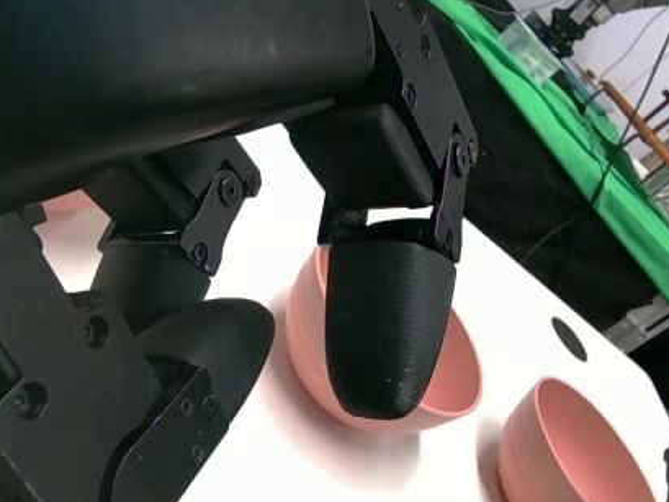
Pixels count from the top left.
The depth of the spot at pixel [319, 380] is 30 centimetres.
Seen from the camera, of the spot at pixel [555, 43] and the spot at pixel [444, 412] the further one is the spot at pixel [555, 43].
The picture puts the spot at pixel [197, 336] at a depth of 12 centimetres.
From where the picture was taken, the spot at pixel [123, 354] is about 10 centimetres away.
Taking depth into account, the spot at pixel [529, 354] and the spot at pixel [610, 228] are 58 centimetres apart.
Between the spot at pixel [529, 354] and the spot at pixel [610, 228], the one that comes first in depth is the spot at pixel [529, 354].
The distance of the spot at pixel [197, 336] from the spot at pixel [555, 43] is about 143 centimetres.
